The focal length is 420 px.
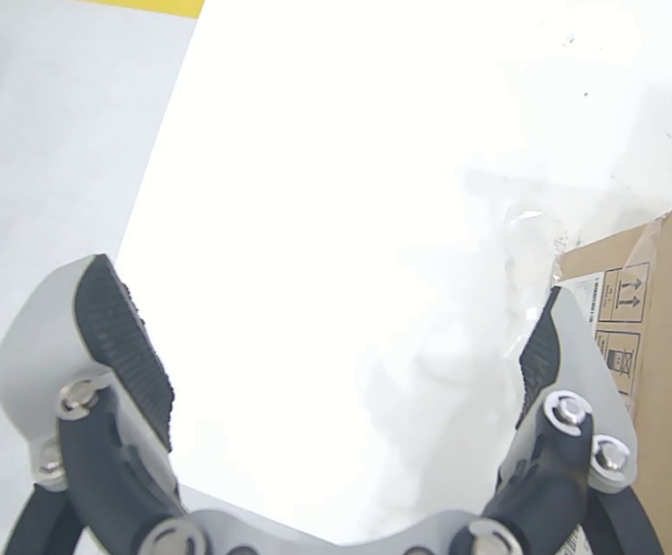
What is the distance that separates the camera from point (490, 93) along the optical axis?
0.39 m

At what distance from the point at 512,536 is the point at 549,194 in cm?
37.4

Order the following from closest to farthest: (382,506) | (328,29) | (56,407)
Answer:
(56,407) < (382,506) < (328,29)

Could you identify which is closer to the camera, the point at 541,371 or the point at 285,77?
the point at 541,371

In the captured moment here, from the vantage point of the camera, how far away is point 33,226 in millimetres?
1115

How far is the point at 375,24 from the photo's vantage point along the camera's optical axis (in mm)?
409

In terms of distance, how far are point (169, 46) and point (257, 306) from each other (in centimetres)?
103.9

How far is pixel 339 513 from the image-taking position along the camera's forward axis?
0.37 meters

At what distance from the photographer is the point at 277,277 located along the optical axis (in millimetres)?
399

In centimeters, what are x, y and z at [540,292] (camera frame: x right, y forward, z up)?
(18.0, 37.0, -1.3)

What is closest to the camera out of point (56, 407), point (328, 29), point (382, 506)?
point (56, 407)

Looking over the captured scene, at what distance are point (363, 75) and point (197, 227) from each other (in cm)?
22.0

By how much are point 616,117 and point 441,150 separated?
16.1 centimetres

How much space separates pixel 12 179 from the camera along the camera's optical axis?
1.13 m

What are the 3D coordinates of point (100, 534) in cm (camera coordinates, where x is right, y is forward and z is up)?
(-3.8, 6.7, -4.2)

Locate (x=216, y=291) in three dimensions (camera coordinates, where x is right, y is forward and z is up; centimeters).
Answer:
(-11.5, 40.5, -1.4)

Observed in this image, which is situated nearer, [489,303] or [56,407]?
[56,407]

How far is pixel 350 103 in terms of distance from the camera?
0.41m

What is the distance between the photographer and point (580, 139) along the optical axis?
14.81 inches

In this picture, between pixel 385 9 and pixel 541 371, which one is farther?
pixel 385 9

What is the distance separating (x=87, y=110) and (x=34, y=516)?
4.328 feet

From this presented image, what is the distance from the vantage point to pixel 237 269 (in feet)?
1.33

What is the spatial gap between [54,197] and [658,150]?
4.258 feet
